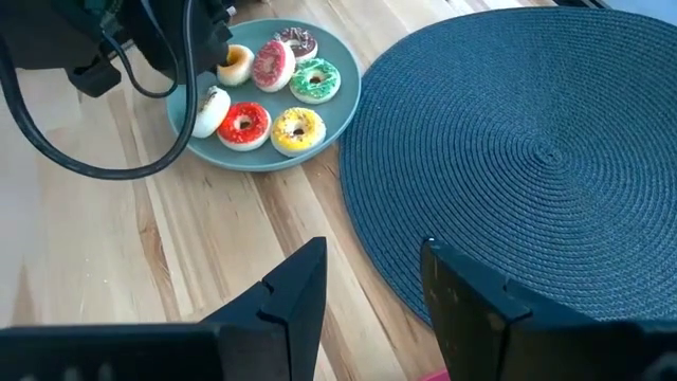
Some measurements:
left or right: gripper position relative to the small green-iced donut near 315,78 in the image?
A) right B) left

A) right

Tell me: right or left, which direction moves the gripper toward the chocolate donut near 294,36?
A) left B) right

A) left

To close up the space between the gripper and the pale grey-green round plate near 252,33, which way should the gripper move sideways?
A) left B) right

A) left

